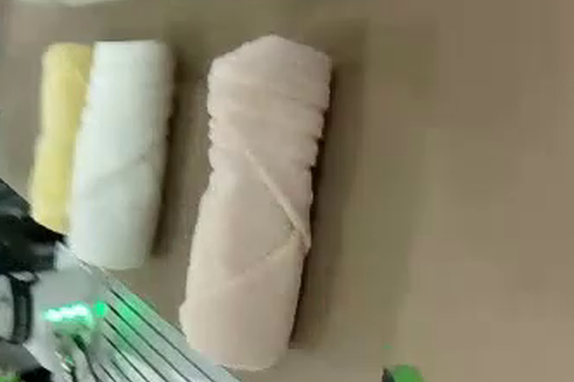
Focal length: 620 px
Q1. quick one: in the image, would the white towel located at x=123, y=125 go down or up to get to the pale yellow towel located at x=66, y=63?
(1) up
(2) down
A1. (1)

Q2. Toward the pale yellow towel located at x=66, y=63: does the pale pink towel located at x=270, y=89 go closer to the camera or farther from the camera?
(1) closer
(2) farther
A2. (2)

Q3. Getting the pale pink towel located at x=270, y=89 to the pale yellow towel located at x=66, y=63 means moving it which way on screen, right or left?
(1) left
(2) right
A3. (1)

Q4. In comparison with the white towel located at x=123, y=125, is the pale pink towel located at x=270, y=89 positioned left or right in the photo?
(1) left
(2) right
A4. (2)

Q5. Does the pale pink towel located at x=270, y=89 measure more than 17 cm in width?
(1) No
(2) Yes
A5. (1)

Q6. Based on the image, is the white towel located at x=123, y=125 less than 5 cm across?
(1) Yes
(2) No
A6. (2)

